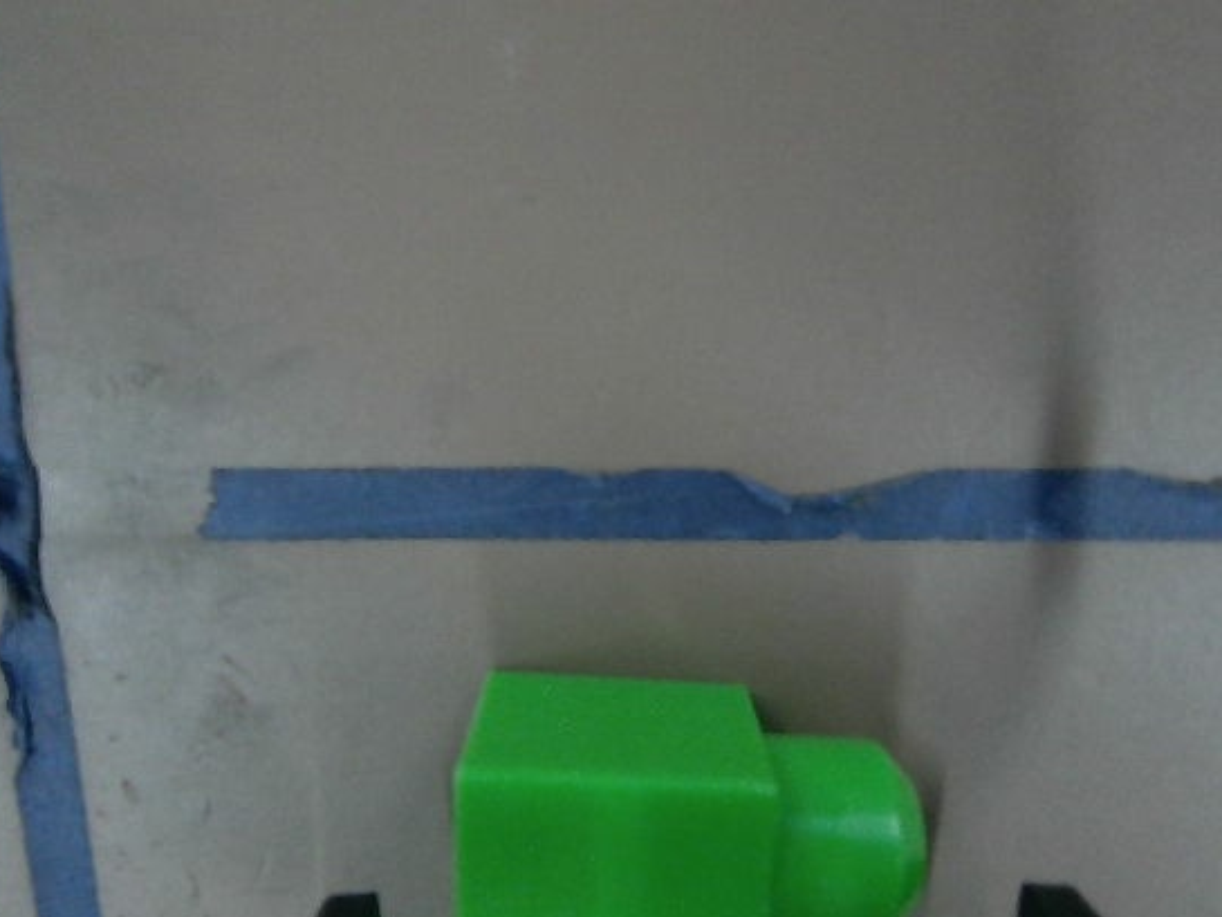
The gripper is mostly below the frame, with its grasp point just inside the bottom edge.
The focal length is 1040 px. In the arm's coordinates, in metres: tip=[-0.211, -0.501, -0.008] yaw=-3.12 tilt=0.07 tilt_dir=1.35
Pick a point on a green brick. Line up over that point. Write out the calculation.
Green brick: at (635, 877)
Spot straight below the gripper: (693, 913)
Offset right in the picture ~ -0.008 m
Offset up in the picture ~ 0.025 m
Picture right, in the arm's axes = (cos(yaw), sin(yaw)) = (cos(-3.12), sin(-3.12)) = (-1.000, -0.022)
Picture up, in the arm's axes = (-sin(yaw), cos(yaw)) = (0.022, -1.000)
Move = offset right * picture right + offset up * picture up = -0.008 * (-1.000, -0.022) + 0.025 * (0.022, -1.000) = (0.009, -0.025) m
New position = tip + move = (-0.211, -0.501) + (0.009, -0.025) = (-0.202, -0.526) m
Length of the move = sqrt(0.009**2 + (-0.025)**2) = 0.027 m
Already lined up (within 0.02 m)? 0.027 >= 0.02, so no
